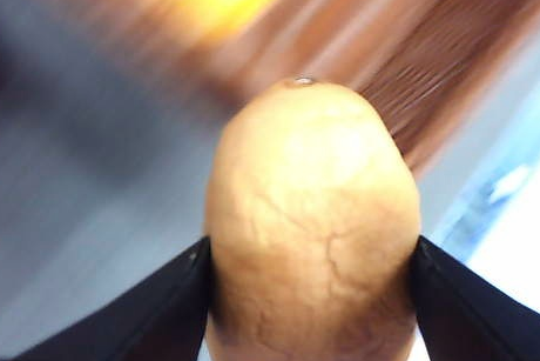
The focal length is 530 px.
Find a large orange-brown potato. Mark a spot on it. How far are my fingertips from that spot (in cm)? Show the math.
Where the fingertips would meet: at (311, 255), depth: about 13.3 cm
Large orange-brown potato: at (314, 242), depth: about 10.8 cm
Ahead = object depth - fingertip depth = 10.8 - 13.3 = -2.5 cm
Right of the fingertips: about 0.1 cm
Down from the fingertips: about -0.8 cm
Distance = sqrt(ahead^2 + right^2 + down^2) = sqrt((-2.5)^2 + 0.1^2 + (-0.8)^2) = 2.6 cm
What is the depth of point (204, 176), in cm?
34.9
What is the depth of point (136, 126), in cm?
34.6
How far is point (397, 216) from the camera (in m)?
0.12
